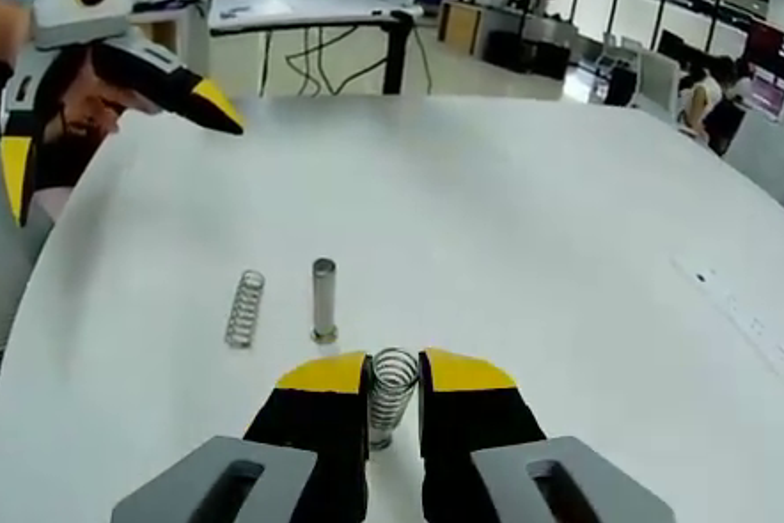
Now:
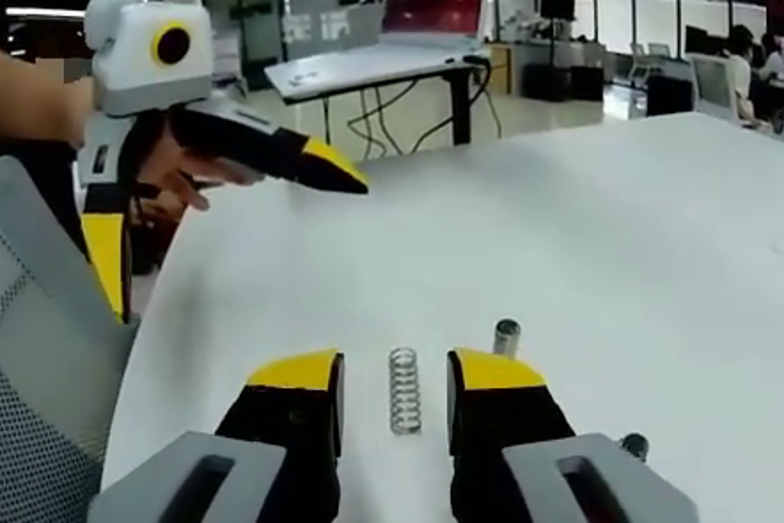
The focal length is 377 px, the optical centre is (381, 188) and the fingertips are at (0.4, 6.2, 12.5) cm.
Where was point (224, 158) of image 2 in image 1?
[132, 90]
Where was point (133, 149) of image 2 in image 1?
[55, 78]
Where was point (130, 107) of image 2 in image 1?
[55, 41]
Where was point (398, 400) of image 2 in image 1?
[236, 315]
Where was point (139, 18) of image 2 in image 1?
out of view
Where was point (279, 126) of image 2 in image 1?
[179, 65]
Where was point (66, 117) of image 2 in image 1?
[9, 42]
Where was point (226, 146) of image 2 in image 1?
[134, 79]
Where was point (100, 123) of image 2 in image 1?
[29, 54]
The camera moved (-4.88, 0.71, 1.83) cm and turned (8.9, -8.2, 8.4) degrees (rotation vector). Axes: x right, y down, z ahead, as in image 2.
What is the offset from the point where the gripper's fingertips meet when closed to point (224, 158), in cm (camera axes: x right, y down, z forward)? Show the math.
Same point in image 1: (132, 90)
Lens distortion: too large to triangulate
Estimated depth ≈ 24.7 cm
Right of the camera ≈ -11.0 cm
Down from the camera ≈ -2.1 cm
From the fingertips = (right, down, depth) - fingertips = (-11.0, -2.1, 24.7) - (0.4, 6.2, 12.5) = (-11.4, -8.3, 12.2) cm
Would closing now pinch that exact spot? no
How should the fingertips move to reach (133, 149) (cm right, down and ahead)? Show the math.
Same point in image 1: (55, 78)
Lens distortion: too large to triangulate
Estimated depth ≈ 19.2 cm
Right of the camera ≈ -15.0 cm
Down from the camera ≈ -2.3 cm
From the fingertips = (right, down, depth) - fingertips = (-15.0, -2.3, 19.2) - (0.4, 6.2, 12.5) = (-15.4, -8.5, 6.7) cm
Would closing now pinch that exact spot? no
